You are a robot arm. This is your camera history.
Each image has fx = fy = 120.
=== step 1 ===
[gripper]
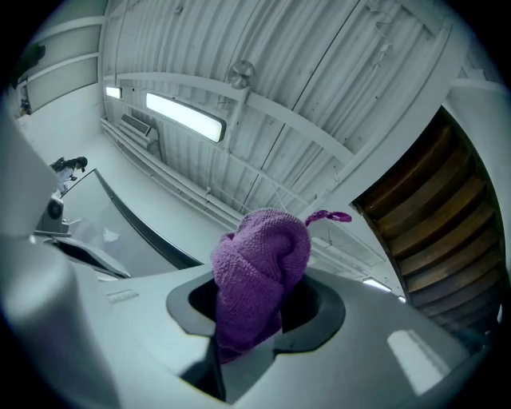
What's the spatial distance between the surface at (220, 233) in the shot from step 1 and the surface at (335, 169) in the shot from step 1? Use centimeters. 172.2 centimeters
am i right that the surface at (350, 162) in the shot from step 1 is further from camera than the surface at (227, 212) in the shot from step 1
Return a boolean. false
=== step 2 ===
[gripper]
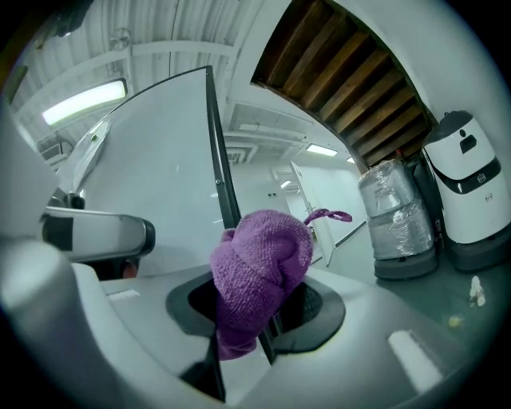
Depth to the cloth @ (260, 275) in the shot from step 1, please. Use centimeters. 5.5 centimeters
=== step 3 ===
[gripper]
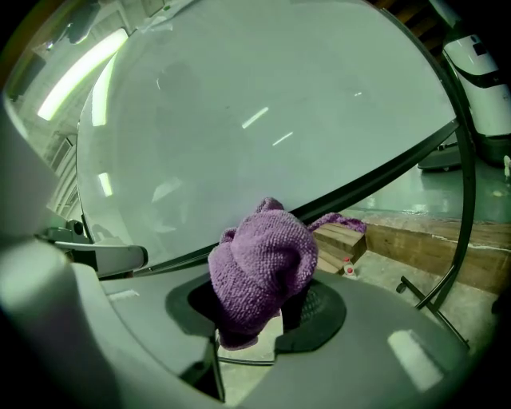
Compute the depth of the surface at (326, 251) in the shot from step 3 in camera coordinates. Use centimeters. 95.4 centimeters
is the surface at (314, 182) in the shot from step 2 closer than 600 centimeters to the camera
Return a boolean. true
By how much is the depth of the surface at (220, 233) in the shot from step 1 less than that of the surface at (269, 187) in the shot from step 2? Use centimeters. 53.6 centimeters
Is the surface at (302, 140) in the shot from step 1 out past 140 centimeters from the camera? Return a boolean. false
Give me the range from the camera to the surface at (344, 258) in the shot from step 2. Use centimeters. 211.2 centimeters
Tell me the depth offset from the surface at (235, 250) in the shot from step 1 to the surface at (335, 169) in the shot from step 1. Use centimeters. 96.7 centimeters
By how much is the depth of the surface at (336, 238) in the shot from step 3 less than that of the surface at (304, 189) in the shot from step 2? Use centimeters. 142.2 centimeters
